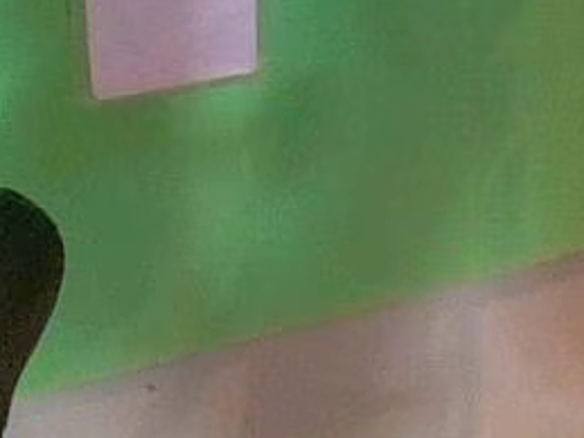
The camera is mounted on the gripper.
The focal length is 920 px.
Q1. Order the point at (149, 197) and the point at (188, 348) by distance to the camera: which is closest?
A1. the point at (149, 197)

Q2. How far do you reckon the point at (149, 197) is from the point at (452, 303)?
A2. 15.5 centimeters

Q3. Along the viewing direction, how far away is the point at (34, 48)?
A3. 27.0 centimeters

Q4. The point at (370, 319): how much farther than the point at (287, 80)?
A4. 9.8 centimeters

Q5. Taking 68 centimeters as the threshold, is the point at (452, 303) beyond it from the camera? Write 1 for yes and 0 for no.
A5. 0

